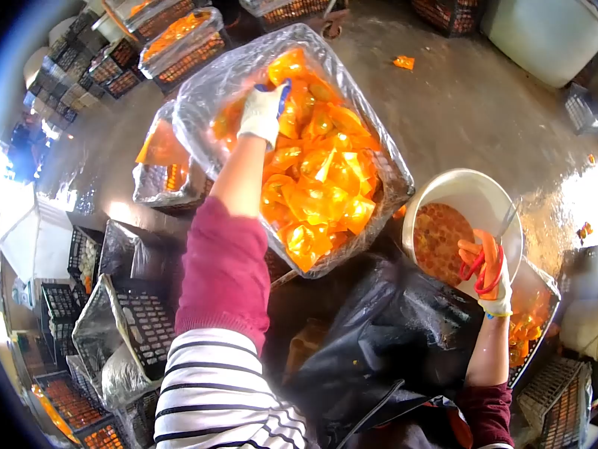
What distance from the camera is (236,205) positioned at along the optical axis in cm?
30.1

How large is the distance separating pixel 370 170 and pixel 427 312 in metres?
0.33

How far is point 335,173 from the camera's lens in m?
0.43

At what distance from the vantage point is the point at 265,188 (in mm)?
437

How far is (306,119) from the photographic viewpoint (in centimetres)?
45.7

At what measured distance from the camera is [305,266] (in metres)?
0.45

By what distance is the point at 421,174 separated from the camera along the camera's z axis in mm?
821

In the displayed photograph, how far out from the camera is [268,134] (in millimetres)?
331

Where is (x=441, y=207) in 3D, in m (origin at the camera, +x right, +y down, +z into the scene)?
(0.441, -0.053, 0.615)

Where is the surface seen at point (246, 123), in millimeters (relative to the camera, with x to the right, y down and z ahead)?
(-84, -152, 322)

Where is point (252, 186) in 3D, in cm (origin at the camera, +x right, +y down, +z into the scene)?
(-6.4, -5.2, 31.1)

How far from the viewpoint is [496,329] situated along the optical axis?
242mm

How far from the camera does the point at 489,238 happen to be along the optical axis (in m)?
0.30
